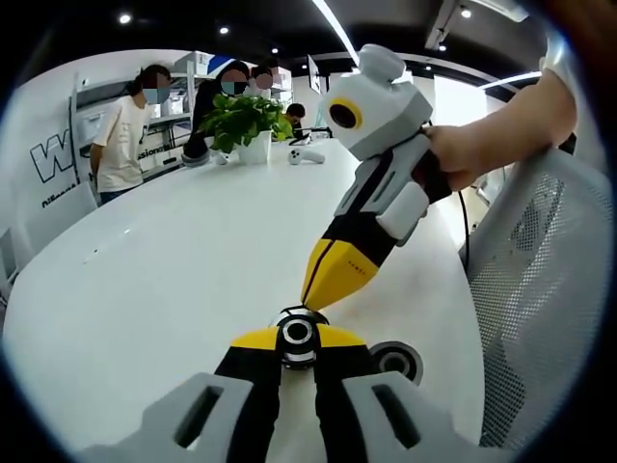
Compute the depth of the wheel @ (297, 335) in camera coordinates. 12.3 centimetres
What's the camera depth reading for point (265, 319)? 15.4 centimetres
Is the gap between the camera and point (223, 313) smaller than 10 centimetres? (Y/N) N
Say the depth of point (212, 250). 24.3 centimetres
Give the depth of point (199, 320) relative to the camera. 14.9 centimetres
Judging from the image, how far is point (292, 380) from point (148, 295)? 17.7 centimetres
